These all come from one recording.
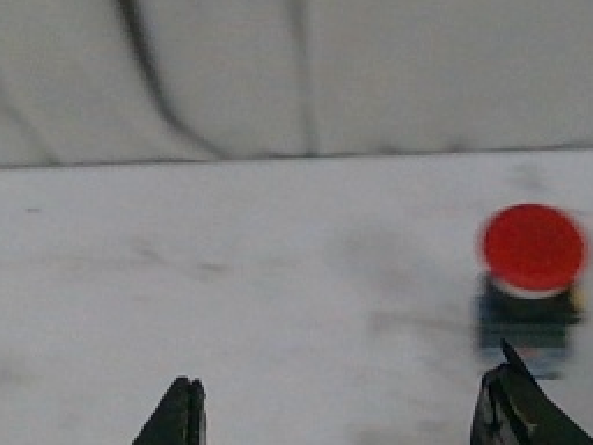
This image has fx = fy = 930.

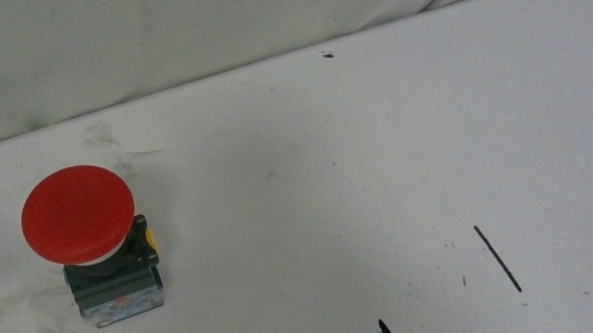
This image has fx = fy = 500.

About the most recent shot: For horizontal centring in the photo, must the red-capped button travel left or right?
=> right
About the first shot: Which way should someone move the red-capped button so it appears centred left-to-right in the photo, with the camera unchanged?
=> left
